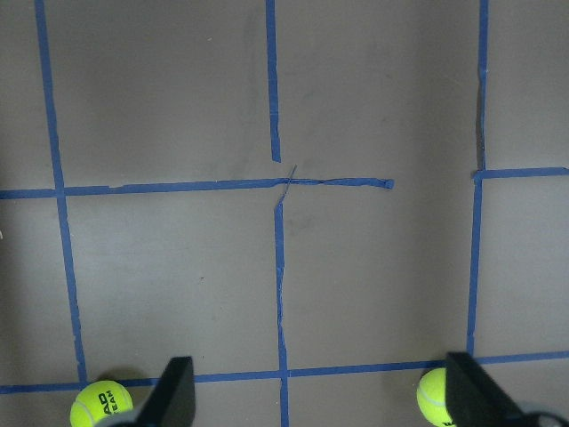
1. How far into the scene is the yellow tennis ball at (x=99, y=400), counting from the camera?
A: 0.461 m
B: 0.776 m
A
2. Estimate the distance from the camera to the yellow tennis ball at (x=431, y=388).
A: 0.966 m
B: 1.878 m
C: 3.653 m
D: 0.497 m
D
